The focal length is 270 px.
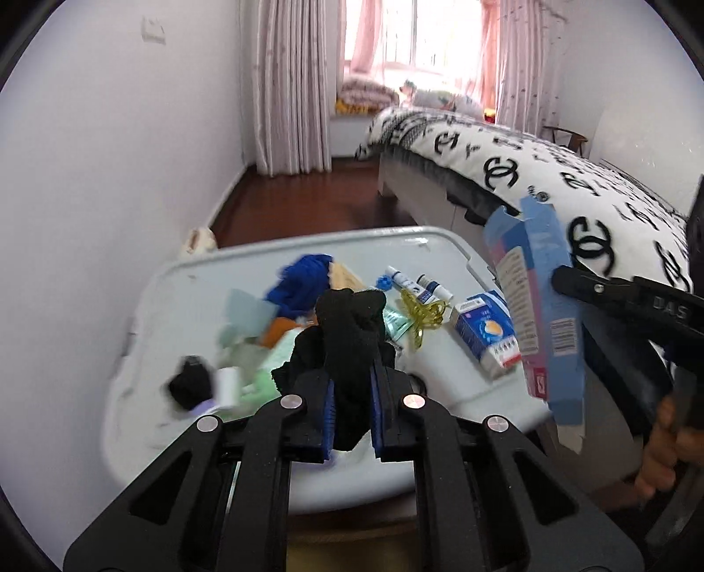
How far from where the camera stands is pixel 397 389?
0.090 metres

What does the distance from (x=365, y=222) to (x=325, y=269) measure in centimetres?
112.1

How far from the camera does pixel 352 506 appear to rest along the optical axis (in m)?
0.207

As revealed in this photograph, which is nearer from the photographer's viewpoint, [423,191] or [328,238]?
[328,238]

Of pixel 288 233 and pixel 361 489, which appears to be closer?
pixel 361 489

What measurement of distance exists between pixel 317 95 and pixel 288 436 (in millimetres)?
2112

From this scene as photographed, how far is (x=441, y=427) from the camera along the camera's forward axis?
66 millimetres

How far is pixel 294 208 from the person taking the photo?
155.6 centimetres

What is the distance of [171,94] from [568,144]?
136.81 inches

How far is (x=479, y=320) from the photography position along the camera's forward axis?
0.347m

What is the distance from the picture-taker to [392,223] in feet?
4.667

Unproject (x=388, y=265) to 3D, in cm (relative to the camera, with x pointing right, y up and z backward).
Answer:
(6.0, 4.0, -49.0)

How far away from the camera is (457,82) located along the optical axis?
7.318ft

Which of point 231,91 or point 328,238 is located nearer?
point 328,238

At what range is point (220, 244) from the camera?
1240 millimetres

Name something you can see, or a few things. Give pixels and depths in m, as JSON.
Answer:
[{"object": "table", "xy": [175, 285], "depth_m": 0.429}, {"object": "black cloth", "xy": [347, 334], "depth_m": 0.104}]

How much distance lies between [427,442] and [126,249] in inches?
31.15

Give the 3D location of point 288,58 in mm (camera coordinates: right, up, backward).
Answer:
(-468, 1601, -1352)
